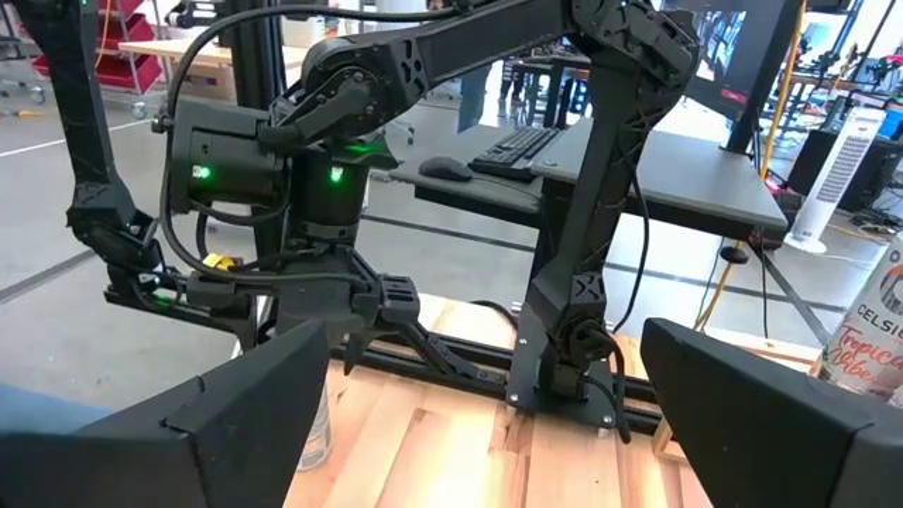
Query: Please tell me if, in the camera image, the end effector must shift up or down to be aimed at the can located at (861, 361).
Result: Down
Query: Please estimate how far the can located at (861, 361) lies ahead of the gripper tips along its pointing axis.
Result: 15.1 cm
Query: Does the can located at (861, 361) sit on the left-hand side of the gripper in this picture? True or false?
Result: False
